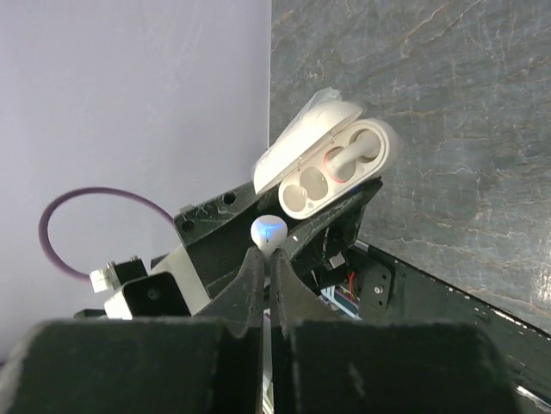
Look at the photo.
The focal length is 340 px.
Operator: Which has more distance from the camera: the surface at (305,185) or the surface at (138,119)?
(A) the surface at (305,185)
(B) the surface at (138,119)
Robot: (B)
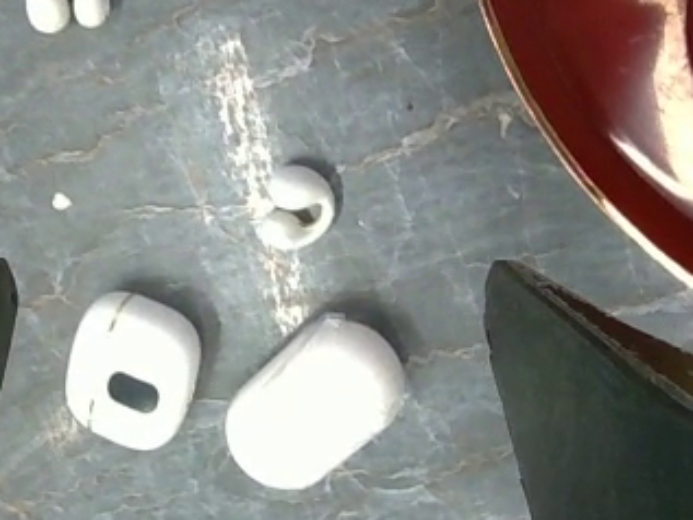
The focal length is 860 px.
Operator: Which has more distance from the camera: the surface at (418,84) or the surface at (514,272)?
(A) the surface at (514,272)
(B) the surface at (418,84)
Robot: (B)
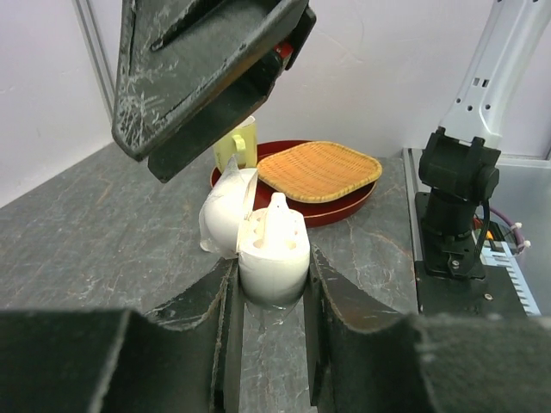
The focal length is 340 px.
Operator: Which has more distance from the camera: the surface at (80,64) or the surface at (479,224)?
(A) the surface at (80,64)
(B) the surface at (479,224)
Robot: (A)
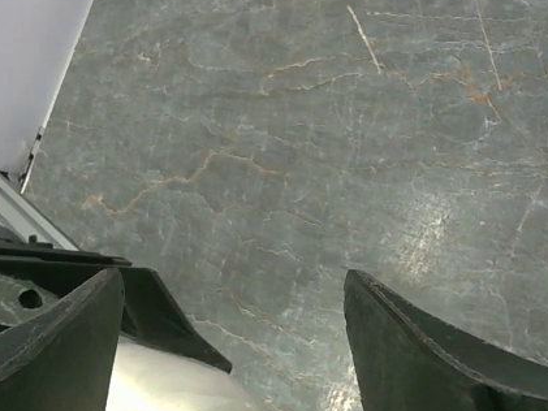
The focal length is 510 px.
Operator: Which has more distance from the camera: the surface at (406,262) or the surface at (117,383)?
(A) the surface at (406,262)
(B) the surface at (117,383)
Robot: (A)
